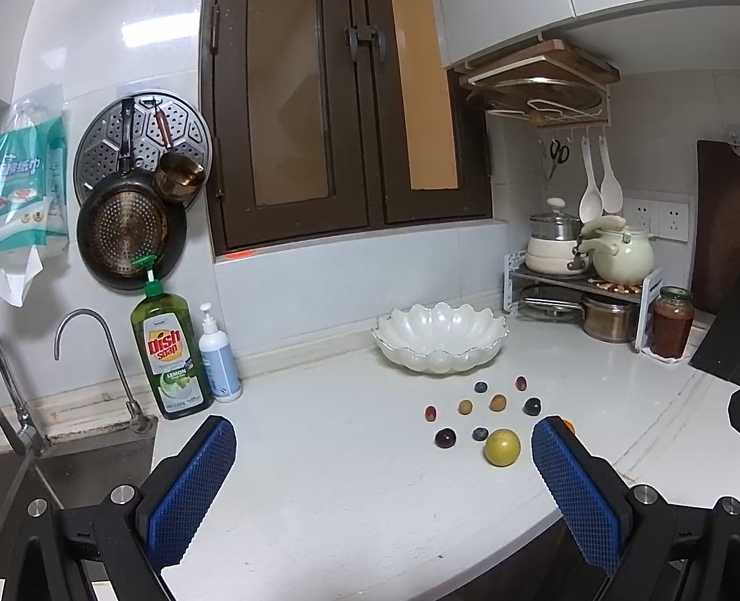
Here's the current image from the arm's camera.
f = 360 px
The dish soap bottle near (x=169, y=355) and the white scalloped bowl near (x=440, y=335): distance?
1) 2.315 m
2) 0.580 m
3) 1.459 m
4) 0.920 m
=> 2
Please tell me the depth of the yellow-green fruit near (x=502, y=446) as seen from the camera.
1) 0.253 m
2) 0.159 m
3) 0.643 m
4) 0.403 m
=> 4
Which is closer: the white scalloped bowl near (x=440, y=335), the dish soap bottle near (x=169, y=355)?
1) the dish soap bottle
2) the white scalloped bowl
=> 1
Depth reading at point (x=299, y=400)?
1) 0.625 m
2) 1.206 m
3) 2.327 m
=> 1
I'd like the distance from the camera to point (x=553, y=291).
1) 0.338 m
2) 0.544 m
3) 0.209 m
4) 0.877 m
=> 4
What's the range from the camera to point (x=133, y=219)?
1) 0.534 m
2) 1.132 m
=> 1
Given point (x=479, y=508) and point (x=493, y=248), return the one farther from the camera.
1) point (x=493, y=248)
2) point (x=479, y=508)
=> 1
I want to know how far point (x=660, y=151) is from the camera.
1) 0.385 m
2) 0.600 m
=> 2
